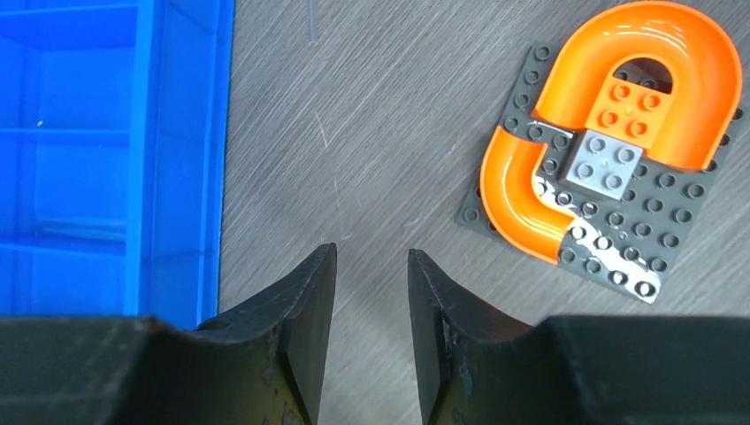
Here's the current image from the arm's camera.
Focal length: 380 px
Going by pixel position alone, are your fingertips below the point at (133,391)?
no
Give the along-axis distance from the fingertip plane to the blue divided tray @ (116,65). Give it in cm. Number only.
22
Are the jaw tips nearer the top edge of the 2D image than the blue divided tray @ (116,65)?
no
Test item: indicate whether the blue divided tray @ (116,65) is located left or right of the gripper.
left
